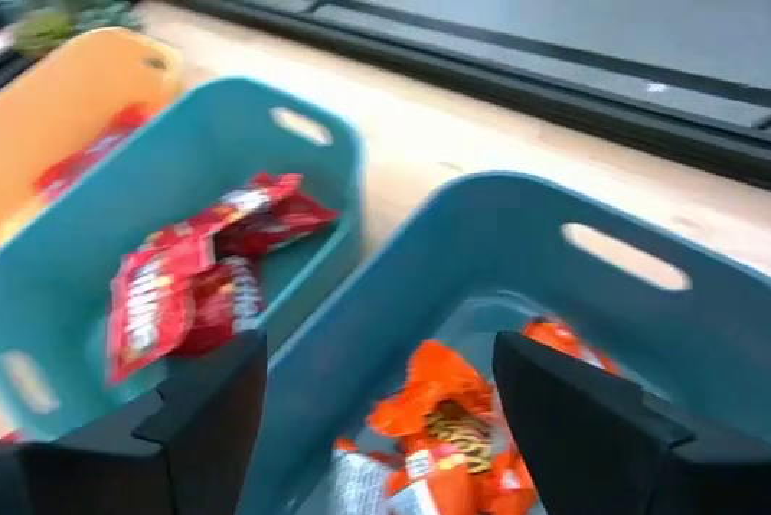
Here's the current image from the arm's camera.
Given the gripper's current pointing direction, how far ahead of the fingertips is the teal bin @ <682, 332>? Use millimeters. Approximately 60 mm
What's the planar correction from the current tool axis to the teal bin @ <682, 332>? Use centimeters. 12.1 cm to the right; 3.1 cm down
